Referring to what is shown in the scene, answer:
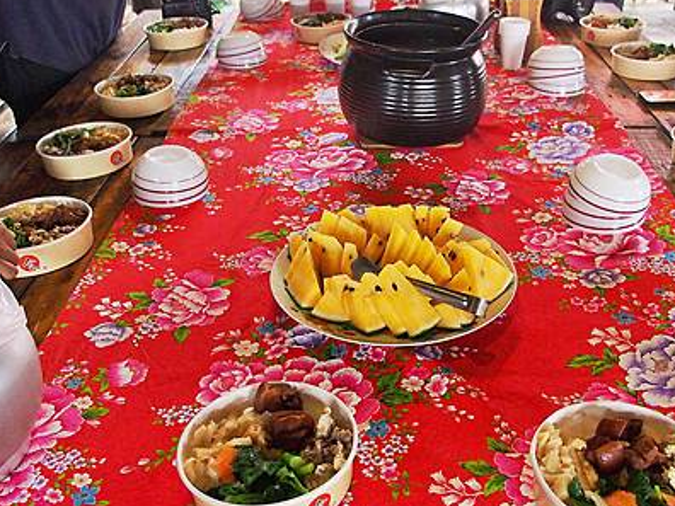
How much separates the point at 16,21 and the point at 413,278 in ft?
5.07

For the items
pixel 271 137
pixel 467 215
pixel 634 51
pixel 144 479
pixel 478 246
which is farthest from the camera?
pixel 634 51

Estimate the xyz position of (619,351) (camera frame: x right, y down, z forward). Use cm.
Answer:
(39, 14, 103)

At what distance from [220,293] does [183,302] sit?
6cm

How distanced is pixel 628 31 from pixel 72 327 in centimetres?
183

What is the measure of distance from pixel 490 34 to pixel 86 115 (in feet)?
4.07

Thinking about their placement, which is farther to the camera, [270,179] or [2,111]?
[2,111]

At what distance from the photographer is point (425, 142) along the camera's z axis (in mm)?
1543

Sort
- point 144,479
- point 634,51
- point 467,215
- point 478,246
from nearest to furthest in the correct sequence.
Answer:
1. point 144,479
2. point 478,246
3. point 467,215
4. point 634,51

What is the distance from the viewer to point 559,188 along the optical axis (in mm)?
1467

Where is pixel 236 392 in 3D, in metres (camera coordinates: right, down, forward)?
(-0.12, 0.16, 0.90)

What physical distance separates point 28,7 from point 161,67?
0.37 metres

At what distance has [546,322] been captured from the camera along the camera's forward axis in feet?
3.57

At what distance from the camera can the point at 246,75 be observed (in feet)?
6.91

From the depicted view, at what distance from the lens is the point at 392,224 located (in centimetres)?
114

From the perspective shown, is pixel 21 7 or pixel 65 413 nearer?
pixel 65 413

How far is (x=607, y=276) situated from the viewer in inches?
46.9

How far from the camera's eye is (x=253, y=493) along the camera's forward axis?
772 millimetres

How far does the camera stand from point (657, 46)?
6.65 ft

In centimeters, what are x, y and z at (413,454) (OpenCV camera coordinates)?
(9, 23, 87)

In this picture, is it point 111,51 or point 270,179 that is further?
point 111,51

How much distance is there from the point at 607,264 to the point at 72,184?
103 centimetres

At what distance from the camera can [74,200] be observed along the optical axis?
1.36 meters
